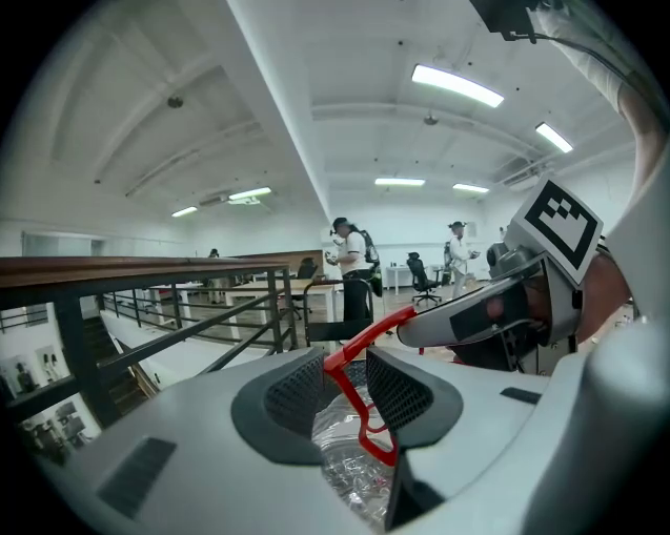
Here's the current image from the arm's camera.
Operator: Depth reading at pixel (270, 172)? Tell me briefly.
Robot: Pixel (270, 172) lies at roughly 354 cm from the camera.
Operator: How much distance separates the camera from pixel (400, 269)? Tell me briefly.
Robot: The image puts pixel (400, 269) at a depth of 462 cm.
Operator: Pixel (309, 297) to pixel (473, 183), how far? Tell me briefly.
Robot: The 3D distance between pixel (309, 297) and pixel (473, 183) comes to 587 cm.
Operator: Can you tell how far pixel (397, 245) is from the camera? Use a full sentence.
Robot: In this image, the depth of pixel (397, 245) is roughly 484 cm.
